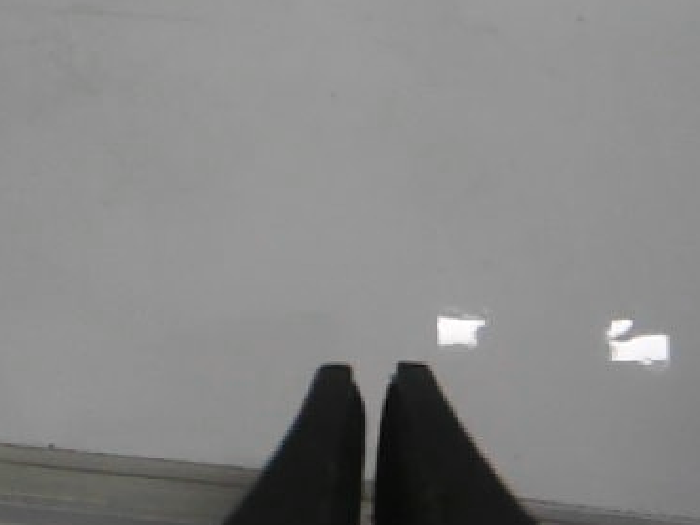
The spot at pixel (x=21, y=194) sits 165 mm from the camera.
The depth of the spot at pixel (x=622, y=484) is 162 mm.
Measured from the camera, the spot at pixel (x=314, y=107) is 163 mm away.
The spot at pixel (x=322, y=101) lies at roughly 163 mm from the camera.
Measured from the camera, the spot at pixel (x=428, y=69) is 162 mm away.
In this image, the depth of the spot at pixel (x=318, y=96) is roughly 163 mm.
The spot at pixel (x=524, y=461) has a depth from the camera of 163 mm.
